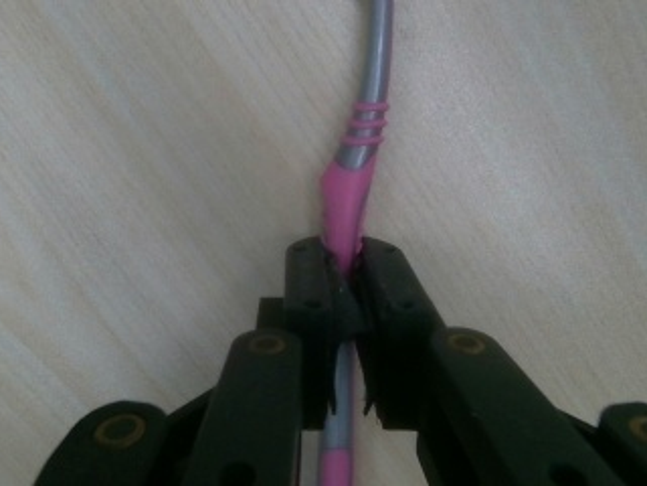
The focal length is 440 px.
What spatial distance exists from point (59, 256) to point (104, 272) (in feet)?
0.04

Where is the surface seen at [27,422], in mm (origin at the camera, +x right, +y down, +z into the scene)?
(-84, 51, 120)

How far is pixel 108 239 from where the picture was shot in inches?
4.22

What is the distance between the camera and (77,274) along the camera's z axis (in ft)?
0.36

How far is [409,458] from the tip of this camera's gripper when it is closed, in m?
0.06

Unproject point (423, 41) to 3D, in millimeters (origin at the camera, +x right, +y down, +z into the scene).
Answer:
(22, -45, 98)

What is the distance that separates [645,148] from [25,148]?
14.7 centimetres

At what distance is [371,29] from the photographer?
0.316ft

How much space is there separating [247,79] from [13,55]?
0.05 meters

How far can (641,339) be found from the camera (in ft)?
0.39

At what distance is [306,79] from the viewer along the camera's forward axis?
0.327ft

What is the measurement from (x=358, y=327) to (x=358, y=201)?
0.03m

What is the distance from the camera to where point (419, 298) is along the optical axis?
0.08m

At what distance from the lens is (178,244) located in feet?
0.35

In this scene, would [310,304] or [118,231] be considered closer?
[310,304]

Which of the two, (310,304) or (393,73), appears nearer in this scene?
(310,304)

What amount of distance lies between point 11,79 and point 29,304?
0.06 meters

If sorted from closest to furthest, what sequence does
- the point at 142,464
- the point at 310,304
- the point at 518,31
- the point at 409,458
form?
the point at 142,464 < the point at 310,304 < the point at 518,31 < the point at 409,458

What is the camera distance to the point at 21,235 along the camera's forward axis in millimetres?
106

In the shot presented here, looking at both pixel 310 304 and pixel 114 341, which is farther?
pixel 114 341

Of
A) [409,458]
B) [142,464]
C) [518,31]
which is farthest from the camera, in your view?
[409,458]

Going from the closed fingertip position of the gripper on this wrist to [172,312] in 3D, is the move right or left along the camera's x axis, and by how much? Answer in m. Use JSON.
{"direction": "left", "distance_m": 0.042}

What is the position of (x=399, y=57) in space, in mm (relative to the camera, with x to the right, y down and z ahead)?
(17, -41, 99)

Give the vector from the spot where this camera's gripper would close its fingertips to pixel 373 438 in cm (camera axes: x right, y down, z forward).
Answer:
(1.1, 4.8, 1.0)

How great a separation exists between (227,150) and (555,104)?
0.250ft

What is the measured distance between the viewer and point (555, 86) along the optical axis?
0.10 metres

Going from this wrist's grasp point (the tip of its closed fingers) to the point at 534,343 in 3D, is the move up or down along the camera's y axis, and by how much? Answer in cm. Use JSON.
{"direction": "down", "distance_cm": 2.0}
